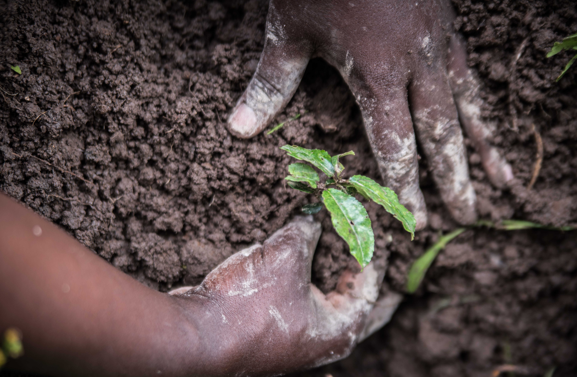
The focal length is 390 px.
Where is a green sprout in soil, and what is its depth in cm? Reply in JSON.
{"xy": [344, 198], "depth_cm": 18.2}
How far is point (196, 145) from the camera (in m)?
0.221
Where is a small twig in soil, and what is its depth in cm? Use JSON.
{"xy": [56, 167], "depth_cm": 19.9}
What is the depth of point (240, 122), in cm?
21.9
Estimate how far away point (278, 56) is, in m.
0.214
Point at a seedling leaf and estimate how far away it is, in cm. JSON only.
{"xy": [351, 224], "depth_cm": 17.5}
